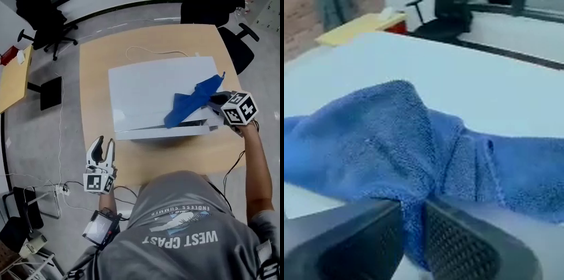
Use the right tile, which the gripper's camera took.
Q: Depth to point [406, 68], please. I need it in metres. Number only.
A: 0.25
Q: Find the depth of point [408, 46]. I need it in metres. Number only.
A: 0.29
Q: Give me the depth of point [479, 38]. I need it in metres. Number only.
A: 2.24
Q: Which is farther out, point [500, 68] or point [372, 23]?
A: point [372, 23]
Q: Please tell me whether point [469, 38] or point [410, 26] is farther from the camera.
A: point [410, 26]
